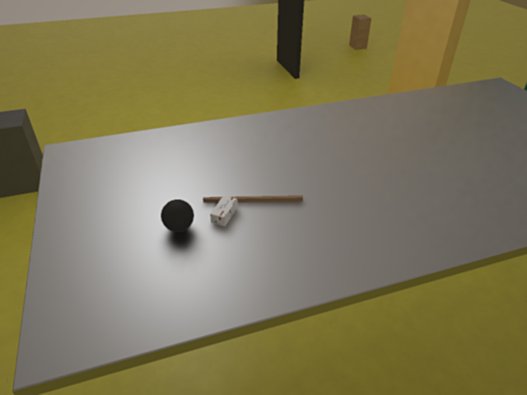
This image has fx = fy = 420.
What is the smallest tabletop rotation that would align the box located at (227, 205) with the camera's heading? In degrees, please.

20 deg

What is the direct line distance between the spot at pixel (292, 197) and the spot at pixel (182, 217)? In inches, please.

10.1 inches

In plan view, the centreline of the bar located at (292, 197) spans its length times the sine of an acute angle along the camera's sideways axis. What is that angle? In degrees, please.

88 deg

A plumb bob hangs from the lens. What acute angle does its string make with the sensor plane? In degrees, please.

38 deg

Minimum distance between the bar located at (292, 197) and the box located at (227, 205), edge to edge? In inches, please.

0.2 inches

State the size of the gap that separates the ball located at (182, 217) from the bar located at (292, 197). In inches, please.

2.4 inches

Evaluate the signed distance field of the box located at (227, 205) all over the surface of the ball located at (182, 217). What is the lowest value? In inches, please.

1.3 inches

